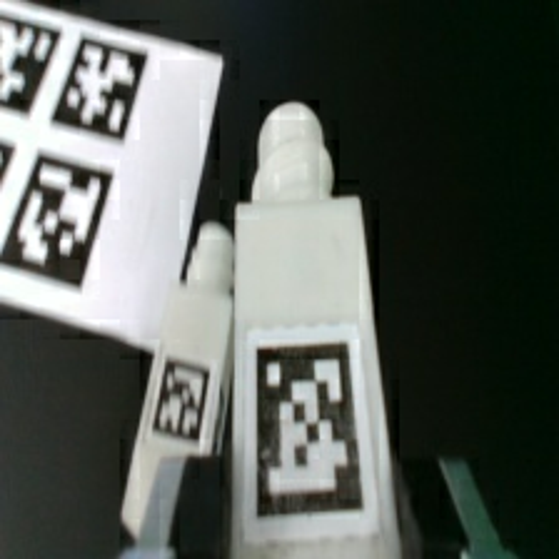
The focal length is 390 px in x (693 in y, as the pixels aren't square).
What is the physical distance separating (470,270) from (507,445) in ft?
0.193

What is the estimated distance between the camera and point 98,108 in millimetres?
247

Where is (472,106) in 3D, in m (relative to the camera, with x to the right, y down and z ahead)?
(0.131, -0.066, 0.274)

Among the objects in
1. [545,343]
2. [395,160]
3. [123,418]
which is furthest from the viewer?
[395,160]

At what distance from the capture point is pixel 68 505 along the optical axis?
17.7 cm

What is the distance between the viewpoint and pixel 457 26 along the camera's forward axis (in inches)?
11.82

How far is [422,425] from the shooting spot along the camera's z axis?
20.1cm

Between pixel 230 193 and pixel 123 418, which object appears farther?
pixel 230 193

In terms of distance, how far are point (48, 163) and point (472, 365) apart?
0.249 metres

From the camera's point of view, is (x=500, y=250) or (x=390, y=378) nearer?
(x=390, y=378)

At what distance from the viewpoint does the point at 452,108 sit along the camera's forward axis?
272 millimetres

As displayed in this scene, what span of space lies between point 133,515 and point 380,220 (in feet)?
0.527

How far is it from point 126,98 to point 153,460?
14.9 cm

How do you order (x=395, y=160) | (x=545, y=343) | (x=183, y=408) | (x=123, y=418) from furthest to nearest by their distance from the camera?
(x=395, y=160)
(x=545, y=343)
(x=123, y=418)
(x=183, y=408)

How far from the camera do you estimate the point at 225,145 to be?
0.247 metres

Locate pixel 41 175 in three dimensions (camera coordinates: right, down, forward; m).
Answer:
(-0.140, -0.032, 0.229)

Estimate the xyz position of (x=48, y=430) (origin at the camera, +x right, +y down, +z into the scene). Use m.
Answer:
(-0.111, 0.041, 0.187)

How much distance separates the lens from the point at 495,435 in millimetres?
202

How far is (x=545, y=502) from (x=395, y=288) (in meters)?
0.093

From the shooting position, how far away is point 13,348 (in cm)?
19.8

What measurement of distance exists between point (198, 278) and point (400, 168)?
13.7 cm

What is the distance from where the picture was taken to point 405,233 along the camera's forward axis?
0.775 ft

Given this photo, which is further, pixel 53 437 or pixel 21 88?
pixel 21 88
